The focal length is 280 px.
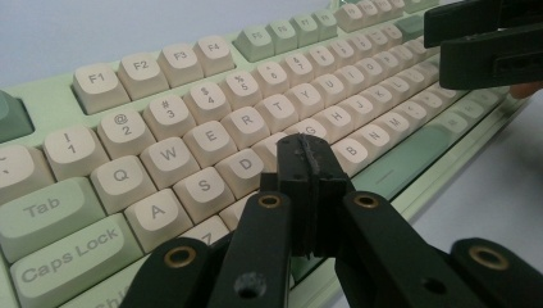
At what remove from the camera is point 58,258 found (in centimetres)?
8.1

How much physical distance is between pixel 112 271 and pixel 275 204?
57 millimetres

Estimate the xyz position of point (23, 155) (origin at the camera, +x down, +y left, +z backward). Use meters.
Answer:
(0.001, 0.083, -0.093)

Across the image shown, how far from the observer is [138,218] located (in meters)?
0.092

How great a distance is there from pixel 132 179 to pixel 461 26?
202 mm

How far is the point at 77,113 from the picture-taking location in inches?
4.53

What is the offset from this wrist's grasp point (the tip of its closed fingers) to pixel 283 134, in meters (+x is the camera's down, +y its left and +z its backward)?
(-0.011, 0.004, -0.017)

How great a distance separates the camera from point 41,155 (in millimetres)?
99

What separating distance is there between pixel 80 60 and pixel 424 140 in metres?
0.210

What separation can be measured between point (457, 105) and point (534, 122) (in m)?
0.114

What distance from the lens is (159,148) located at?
0.109 m

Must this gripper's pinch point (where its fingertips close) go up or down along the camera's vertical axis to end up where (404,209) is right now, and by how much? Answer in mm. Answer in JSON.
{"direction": "down", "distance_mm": 23}

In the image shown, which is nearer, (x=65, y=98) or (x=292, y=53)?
(x=65, y=98)

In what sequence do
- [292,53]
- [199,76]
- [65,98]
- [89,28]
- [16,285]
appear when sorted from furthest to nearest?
1. [89,28]
2. [292,53]
3. [199,76]
4. [65,98]
5. [16,285]

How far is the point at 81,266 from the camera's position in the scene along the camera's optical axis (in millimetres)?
81

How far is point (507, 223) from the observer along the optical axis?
6.30 inches

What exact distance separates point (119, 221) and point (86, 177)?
0.023m

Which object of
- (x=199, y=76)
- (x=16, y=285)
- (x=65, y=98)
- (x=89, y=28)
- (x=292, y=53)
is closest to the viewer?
(x=16, y=285)

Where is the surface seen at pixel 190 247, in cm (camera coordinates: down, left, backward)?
(2.0, 1.8, -6.0)

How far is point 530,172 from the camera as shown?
189mm

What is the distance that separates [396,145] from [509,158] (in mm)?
113

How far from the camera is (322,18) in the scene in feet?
0.598

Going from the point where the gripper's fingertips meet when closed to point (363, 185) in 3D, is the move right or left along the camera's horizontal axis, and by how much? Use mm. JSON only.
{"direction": "right", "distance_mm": 28}

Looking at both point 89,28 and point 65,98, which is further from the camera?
point 89,28

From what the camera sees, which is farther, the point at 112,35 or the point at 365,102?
the point at 112,35

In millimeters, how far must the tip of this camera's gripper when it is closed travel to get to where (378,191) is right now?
38

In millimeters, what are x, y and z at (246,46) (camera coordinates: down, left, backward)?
(-60, 14, -156)
